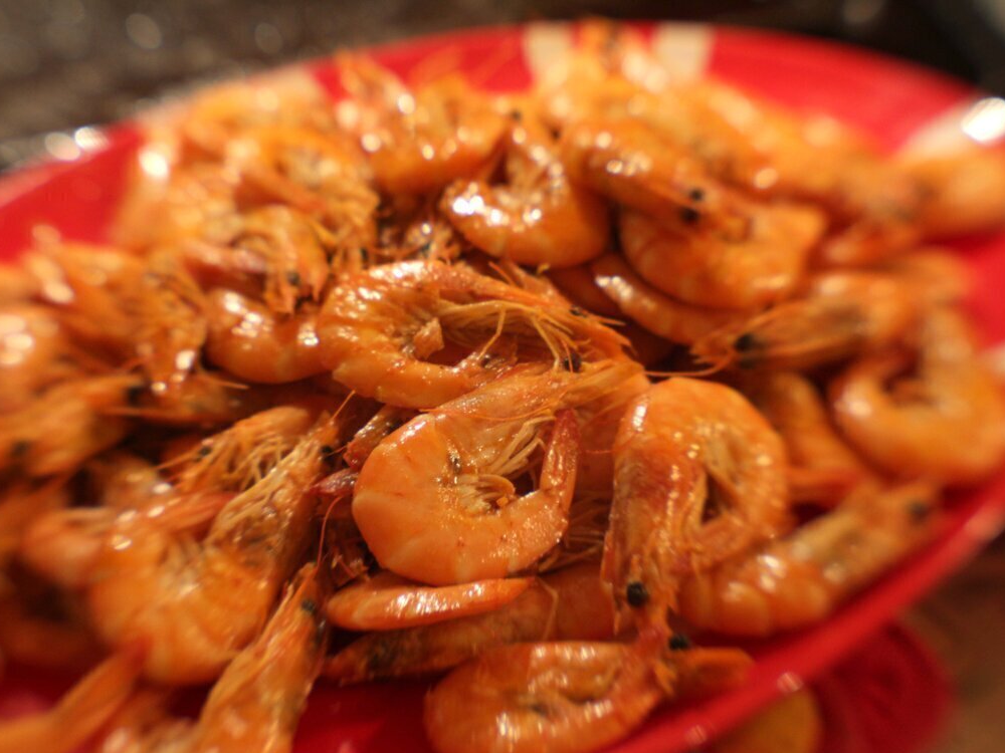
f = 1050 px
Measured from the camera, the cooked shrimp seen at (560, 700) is 25.4cm away.
